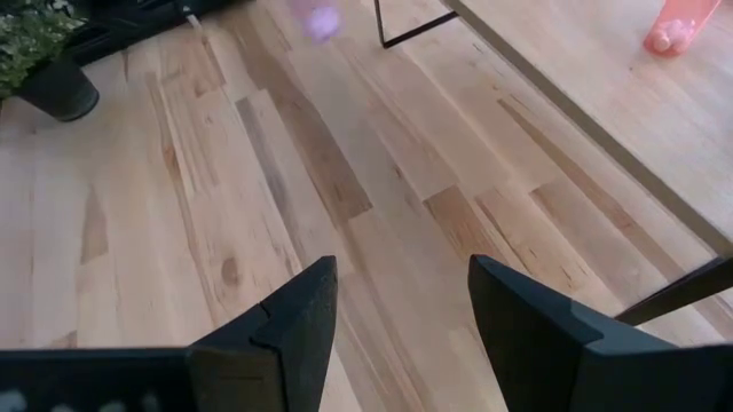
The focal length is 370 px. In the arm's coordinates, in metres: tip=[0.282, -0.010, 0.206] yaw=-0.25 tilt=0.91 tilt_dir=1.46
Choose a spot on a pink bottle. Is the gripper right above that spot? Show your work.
Pink bottle: at (683, 17)
Spot straight below the gripper: (435, 367)
Error right in the image ~ 0.157 m
Error up in the image ~ 0.160 m
Image right, in the arm's axes = (cos(yaw), sin(yaw)) = (cos(-0.25), sin(-0.25)) = (0.969, -0.247)
Image up, in the arm's axes = (-sin(yaw), cos(yaw)) = (0.247, 0.969)
Move = error right * image right + error up * image up = 0.157 * (0.969, -0.247) + 0.160 * (0.247, 0.969) = (0.192, 0.116) m
New position = tip + move = (0.282, -0.010) + (0.192, 0.116) = (0.474, 0.106) m
Length of the move = sqrt(0.192**2 + 0.116**2) = 0.224 m
Lined up (within 0.02 m)? 0.224 >= 0.02, so no
